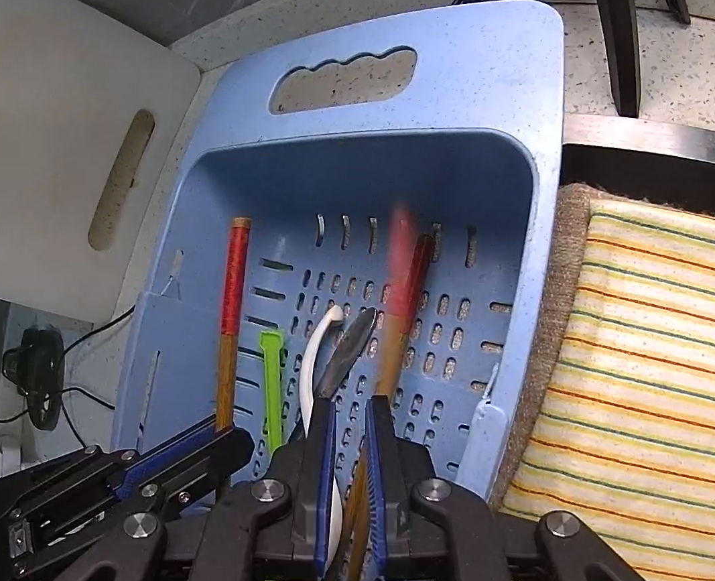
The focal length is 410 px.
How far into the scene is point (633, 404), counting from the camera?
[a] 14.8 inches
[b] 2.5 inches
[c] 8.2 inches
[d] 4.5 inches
d

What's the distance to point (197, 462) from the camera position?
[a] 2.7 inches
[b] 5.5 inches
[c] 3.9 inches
b

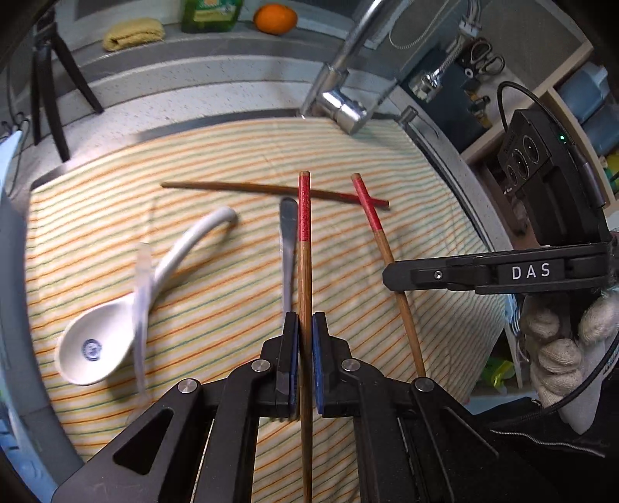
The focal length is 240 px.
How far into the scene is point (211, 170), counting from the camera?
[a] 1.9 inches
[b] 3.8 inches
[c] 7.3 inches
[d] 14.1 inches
c

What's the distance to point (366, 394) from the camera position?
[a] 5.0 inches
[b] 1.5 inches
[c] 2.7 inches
c

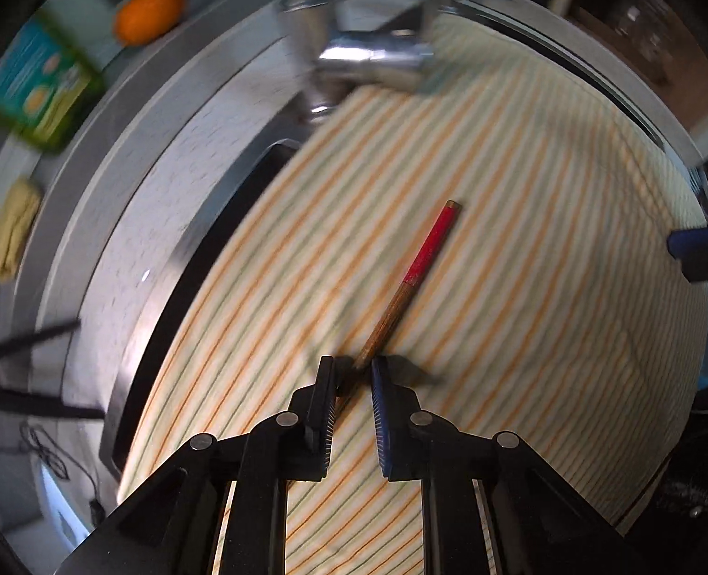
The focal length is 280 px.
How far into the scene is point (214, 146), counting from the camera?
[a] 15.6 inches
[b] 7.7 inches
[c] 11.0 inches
b

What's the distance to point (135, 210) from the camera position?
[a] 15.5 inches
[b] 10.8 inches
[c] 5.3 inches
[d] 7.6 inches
d

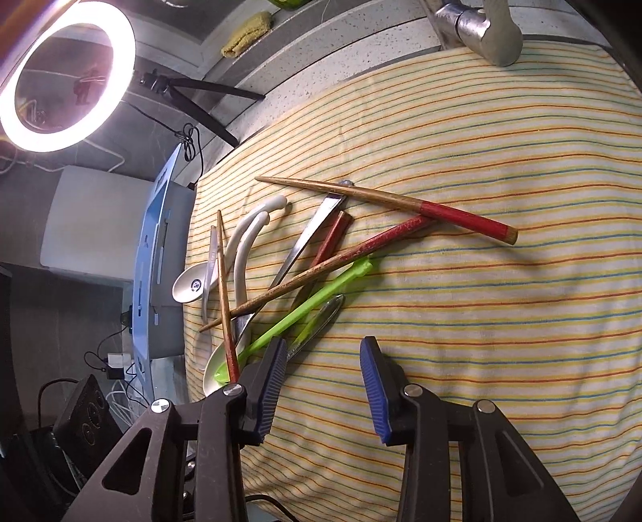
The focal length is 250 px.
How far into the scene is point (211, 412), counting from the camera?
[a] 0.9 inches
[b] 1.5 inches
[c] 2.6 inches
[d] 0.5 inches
c

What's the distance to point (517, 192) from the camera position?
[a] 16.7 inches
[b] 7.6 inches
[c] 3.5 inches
c

